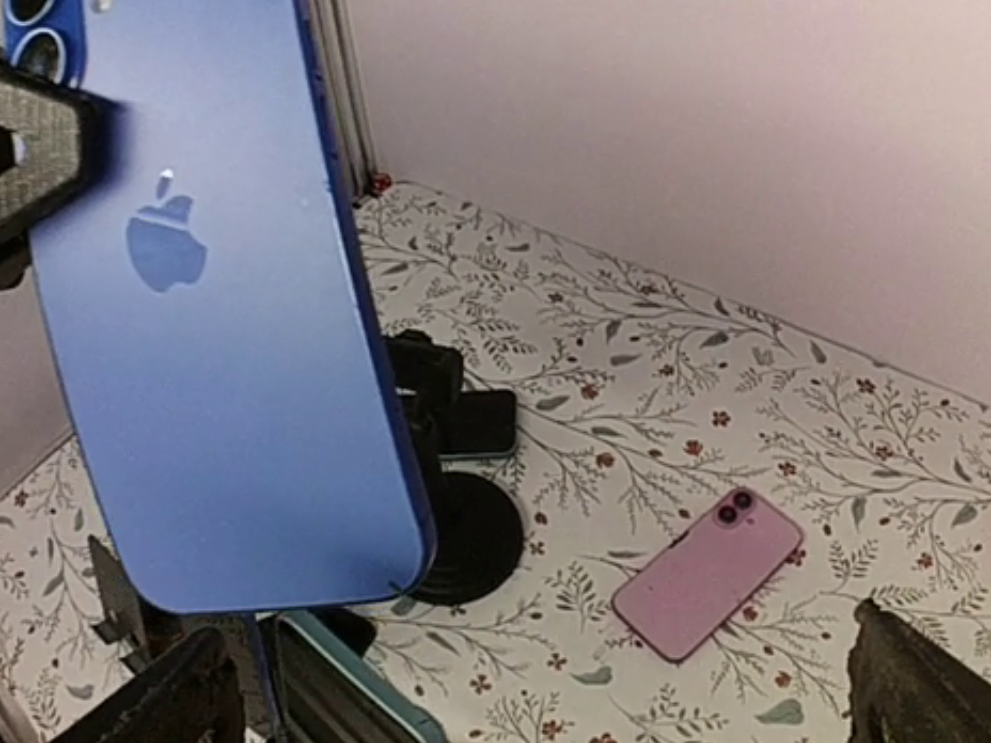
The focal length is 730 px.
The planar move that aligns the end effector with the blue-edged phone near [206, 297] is 0.060 m left and 0.035 m up.
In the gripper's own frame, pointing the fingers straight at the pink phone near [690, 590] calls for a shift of 0.111 m right and 0.306 m down.
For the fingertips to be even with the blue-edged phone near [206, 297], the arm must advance 0.048 m.
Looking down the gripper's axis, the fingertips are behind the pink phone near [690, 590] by 0.287 m.
